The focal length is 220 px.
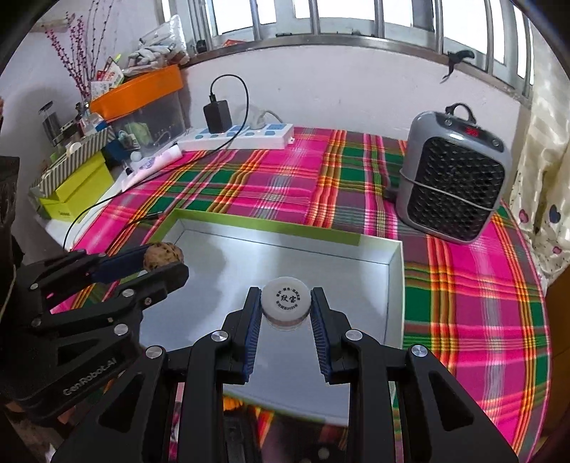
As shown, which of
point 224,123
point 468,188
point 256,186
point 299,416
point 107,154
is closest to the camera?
point 299,416

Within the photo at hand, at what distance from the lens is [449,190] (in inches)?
6.35

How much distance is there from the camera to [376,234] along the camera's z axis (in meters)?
0.223

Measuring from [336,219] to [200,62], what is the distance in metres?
0.563

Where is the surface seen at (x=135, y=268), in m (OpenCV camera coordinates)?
(-0.110, 0.022, 0.135)

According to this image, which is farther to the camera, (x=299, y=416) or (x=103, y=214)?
(x=103, y=214)

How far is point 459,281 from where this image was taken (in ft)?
0.552

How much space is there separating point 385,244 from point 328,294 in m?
0.066

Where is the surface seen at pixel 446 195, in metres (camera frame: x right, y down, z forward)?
(0.157, -0.042, 0.166)

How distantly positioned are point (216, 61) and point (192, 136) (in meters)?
0.229

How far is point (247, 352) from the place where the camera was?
0.073 metres

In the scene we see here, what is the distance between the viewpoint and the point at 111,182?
39.2 cm

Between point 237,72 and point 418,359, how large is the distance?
0.609 m

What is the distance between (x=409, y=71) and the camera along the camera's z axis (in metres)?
0.304

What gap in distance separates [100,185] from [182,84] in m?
0.366

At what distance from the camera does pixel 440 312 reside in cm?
15.4

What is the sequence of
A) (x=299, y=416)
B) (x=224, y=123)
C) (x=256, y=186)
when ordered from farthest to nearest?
1. (x=224, y=123)
2. (x=256, y=186)
3. (x=299, y=416)

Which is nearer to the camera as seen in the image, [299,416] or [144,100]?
[299,416]

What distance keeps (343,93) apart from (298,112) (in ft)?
0.403

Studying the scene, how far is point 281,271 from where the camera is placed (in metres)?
0.202

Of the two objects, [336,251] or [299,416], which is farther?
[336,251]

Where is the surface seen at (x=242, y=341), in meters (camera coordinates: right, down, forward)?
(-0.016, 0.039, 0.076)

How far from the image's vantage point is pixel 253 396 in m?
0.130
